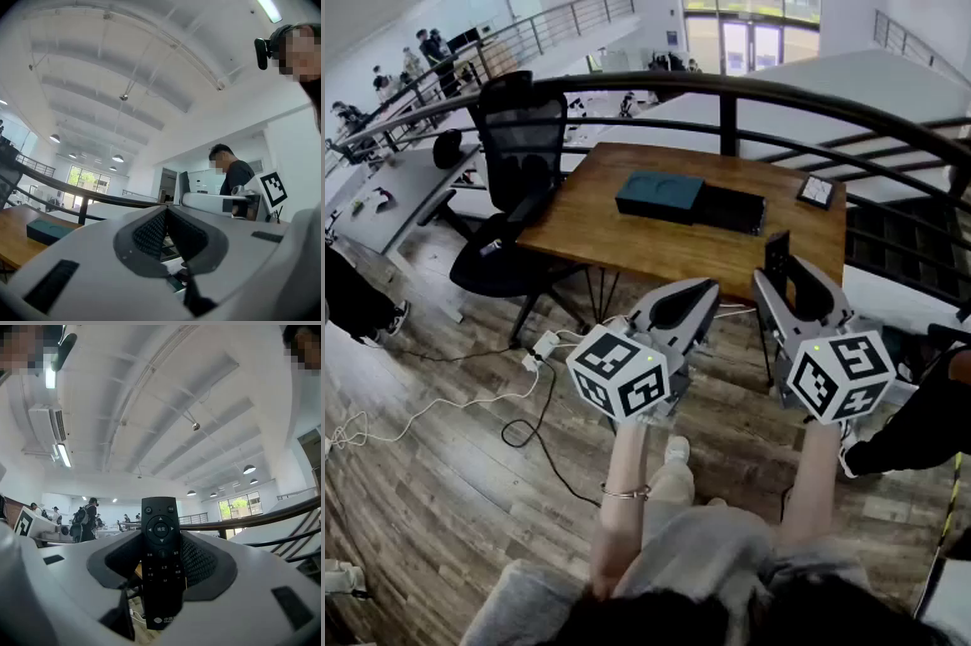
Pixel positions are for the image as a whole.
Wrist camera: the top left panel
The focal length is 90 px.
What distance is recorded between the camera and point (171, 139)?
296.7cm

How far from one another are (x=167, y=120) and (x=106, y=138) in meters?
3.429

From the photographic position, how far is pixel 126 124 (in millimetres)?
3899

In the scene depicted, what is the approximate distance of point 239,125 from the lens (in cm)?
118.5

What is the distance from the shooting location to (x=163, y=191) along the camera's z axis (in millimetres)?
2715

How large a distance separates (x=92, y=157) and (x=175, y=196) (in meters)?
5.749

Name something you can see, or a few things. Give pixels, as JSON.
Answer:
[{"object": "teal container", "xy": [49, 229]}]

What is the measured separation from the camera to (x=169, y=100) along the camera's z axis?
2.437 metres

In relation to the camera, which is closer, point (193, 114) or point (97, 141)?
point (193, 114)

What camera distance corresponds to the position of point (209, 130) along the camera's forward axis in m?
1.732

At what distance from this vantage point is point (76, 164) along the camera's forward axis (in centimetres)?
513.4

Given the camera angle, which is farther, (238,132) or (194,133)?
(194,133)

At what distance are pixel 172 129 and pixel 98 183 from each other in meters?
5.978

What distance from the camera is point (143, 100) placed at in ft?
9.176

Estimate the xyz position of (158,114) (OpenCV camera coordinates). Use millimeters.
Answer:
(-91, -1731, 3381)

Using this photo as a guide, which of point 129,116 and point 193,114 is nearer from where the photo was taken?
point 193,114

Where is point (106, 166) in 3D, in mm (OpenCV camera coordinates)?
(-3746, 459, 6122)

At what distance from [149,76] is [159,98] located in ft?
2.143
